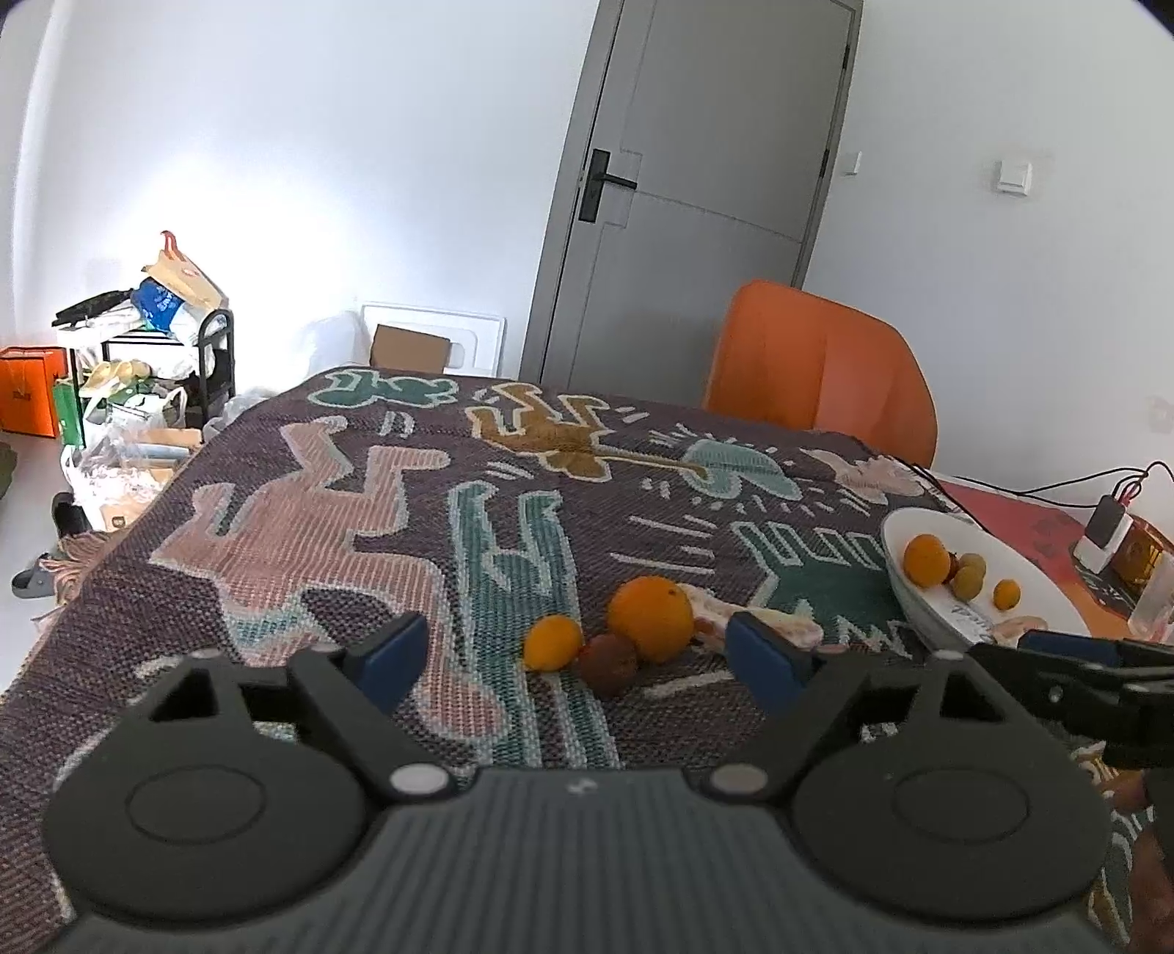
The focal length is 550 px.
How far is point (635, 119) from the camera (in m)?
1.378
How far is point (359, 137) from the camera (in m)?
1.294
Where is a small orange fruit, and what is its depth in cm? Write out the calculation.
Location: (650, 610)
Edges: (619, 587), (686, 645)
Apparent span = sqrt((686 - 619)^2 + (645 - 587)^2) = 89 px
Actual span: about 4.1 cm
Distance = focal length * actual span / apparent span = 550 * 4.1 / 89 = 25.3 cm
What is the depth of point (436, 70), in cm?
122.4
